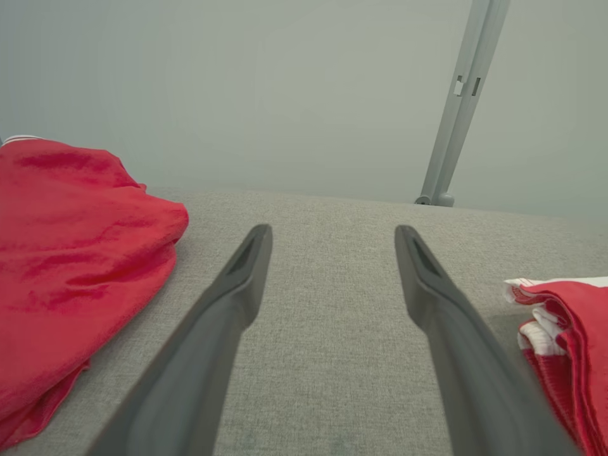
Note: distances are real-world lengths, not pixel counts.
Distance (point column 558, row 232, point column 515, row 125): 0.36 meters.
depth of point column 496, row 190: 0.70 meters.
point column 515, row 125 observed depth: 0.61 meters.
